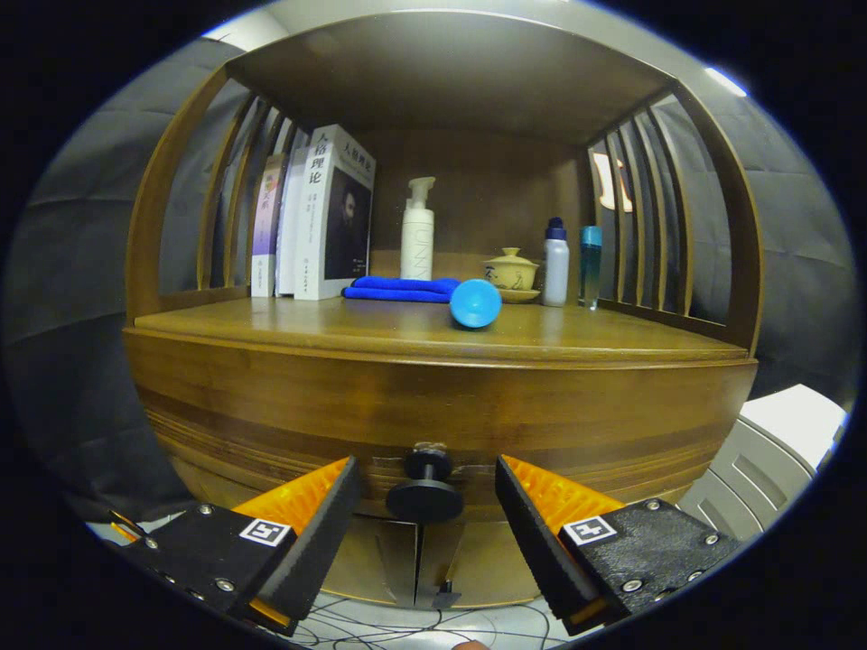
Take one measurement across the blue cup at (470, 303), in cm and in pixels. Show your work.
Physical span ≈ 3.2 cm
Edge pixels: (450, 303), (500, 303)
Span in pixels = 500 - 450 = 50 px
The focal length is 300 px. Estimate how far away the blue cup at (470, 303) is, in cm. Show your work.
Distance = focal length * physical span / span in pixels = 300 * 3.2 / 50 = 19.2 cm
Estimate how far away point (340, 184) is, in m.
0.32
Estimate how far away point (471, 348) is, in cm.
14.3
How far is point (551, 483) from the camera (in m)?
0.11
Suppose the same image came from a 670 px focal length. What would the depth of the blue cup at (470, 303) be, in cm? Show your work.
Distance = focal length * physical span / span in pixels = 670 * 3.2 / 50 = 42.9 cm
